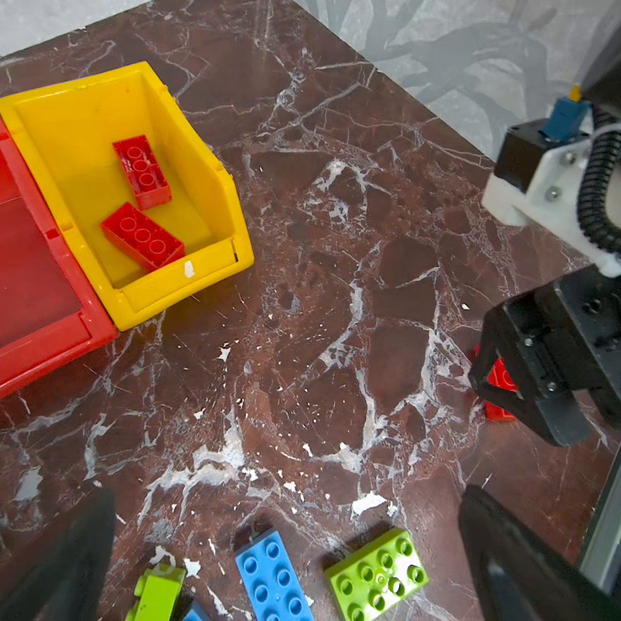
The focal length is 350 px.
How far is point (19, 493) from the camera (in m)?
0.237
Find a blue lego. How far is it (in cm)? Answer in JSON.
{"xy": [269, 576], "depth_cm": 22.7}
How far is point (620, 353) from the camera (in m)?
0.148
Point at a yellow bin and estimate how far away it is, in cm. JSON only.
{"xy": [65, 121], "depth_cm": 29.0}
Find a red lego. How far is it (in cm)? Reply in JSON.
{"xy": [134, 234], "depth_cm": 29.6}
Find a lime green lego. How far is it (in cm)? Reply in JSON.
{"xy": [379, 574], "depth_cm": 23.6}
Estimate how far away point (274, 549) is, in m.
0.233
